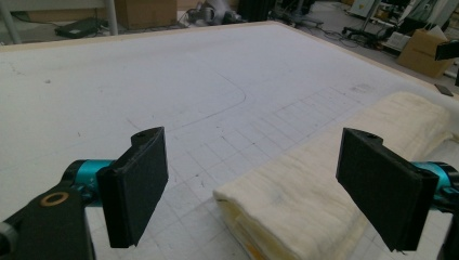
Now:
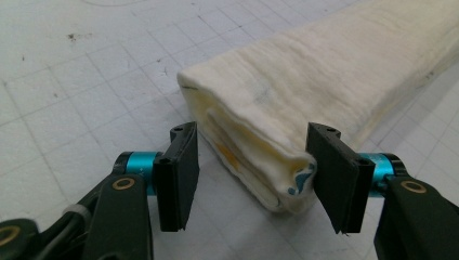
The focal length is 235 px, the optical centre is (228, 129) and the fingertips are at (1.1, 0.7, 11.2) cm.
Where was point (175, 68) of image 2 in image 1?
[209, 181]
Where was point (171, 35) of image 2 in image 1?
[204, 153]
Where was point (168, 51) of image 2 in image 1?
[203, 167]
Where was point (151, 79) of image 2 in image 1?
[192, 191]
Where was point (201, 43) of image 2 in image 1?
[227, 159]
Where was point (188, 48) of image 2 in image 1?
[217, 163]
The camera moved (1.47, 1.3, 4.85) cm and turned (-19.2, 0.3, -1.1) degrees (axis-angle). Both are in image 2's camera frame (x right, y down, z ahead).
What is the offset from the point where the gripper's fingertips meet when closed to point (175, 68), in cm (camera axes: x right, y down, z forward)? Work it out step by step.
Same point in image 1: (209, 181)
Lens distortion: small
With the camera's turn undone = (209, 181) rotated by (19.2, -0.3, 1.1) degrees = (208, 101)
Shift in x = 208 - 175 = 33 px
Pixels from centre = 208 - 228 = -20 px
Depth = (focal length · move right - pixels from centre · move ahead) / shift = (235 · 1.47 - (-20) · 4.85) / 33 = (345.45 - (-97)) / 33 = 442.45 / 33 = 13.4 cm
Right of the camera = (x - centre x) · depth / focal length = (175 - 228) · 13.4 / 235 = -3.0 cm
Down from the camera = (y - centre y) · depth / focal length = (68 - 129) · 13.4 / 235 = -3.5 cm
Offset = (right, down, depth) - fingertips = (-3.0, -3.5, 13.4) - (1.1, 0.7, 11.2) = (-4.1, -4.2, 2.2) cm
Is that point where the fingertips would close? no
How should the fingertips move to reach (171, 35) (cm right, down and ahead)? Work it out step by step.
Same point in image 1: (204, 153)
Lens distortion: small
With the camera's turn undone = (204, 153) rotated by (19.2, -0.3, 1.1) degrees = (202, 73)
Shift in y = 73 - 35 = 38 px
Pixels from centre = 73 - 129 = -56 px
Depth = (focal length · move down - pixels from centre · move ahead) / shift = (235 · 1.3 - (-56) · 4.85) / 38 = (305.5 - (-271.6)) / 38 = 577.1 / 38 = 15.2 cm
Right of the camera = (x - centre x) · depth / focal length = (171 - 228) · 15.2 / 235 = -3.7 cm
Down from the camera = (y - centre y) · depth / focal length = (35 - 129) · 15.2 / 235 = -6.1 cm
Offset = (right, down, depth) - fingertips = (-3.7, -6.1, 15.2) - (1.1, 0.7, 11.2) = (-4.8, -6.8, 4.0) cm
Is that point where the fingertips would close? no
